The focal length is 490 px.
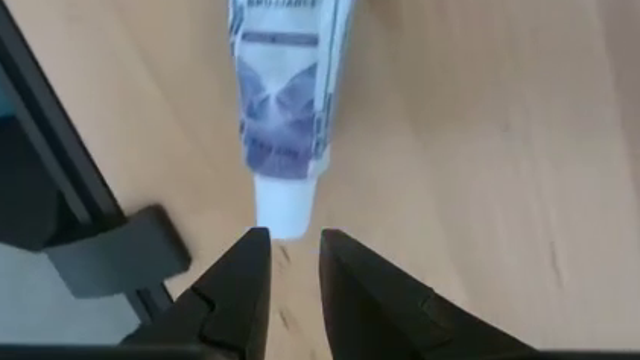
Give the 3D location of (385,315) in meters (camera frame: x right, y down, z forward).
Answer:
(0.009, 0.018, 0.070)

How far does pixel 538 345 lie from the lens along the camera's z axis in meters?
0.16

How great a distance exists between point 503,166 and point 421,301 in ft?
0.25

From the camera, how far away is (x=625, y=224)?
14.0 centimetres

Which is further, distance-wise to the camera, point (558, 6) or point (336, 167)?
point (336, 167)

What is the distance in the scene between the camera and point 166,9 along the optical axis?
0.437ft

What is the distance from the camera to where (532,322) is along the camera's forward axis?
6.33 inches

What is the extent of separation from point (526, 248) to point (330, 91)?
0.244 ft

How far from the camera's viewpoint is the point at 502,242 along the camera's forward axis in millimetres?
149

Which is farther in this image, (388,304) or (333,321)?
(333,321)

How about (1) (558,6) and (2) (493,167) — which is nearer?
(1) (558,6)

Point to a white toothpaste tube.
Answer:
(289, 25)

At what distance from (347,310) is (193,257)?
0.10 meters

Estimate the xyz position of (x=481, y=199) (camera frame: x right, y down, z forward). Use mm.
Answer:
(44, 5, 144)

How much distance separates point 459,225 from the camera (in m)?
0.15

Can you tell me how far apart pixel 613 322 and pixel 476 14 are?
99mm

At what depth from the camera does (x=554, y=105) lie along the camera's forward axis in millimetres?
128

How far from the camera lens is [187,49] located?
0.14 meters
